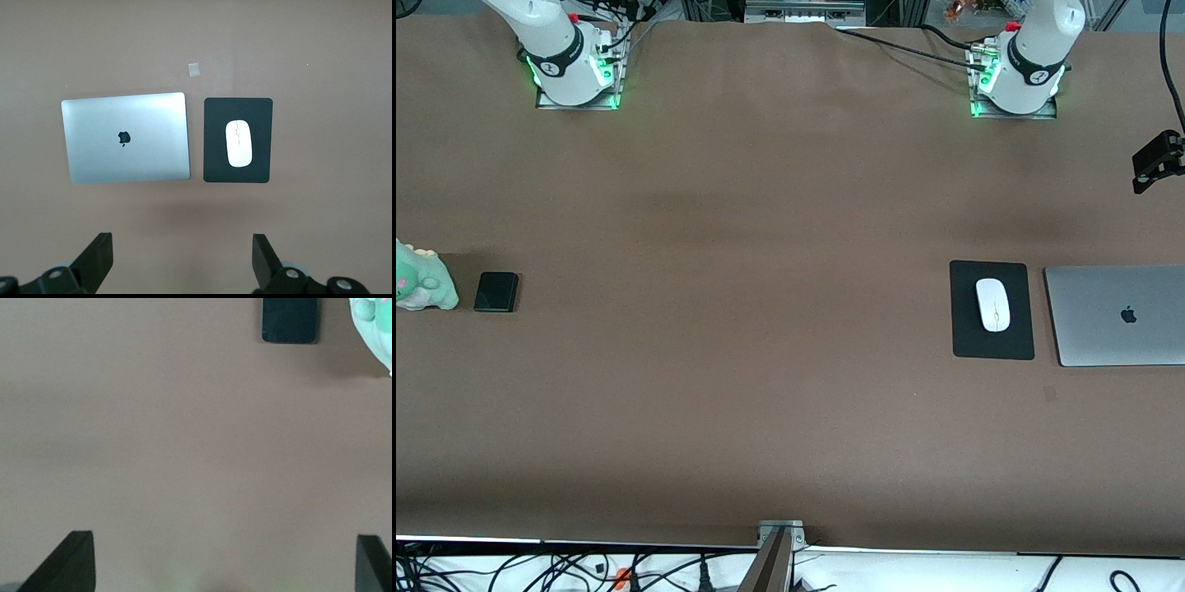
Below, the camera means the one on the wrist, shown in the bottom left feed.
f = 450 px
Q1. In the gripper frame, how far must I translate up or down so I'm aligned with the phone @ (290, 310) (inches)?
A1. 4.1in up

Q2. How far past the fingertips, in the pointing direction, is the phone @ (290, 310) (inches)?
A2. 17.0in

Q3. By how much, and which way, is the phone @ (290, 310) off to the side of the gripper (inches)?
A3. 2.2in to the right

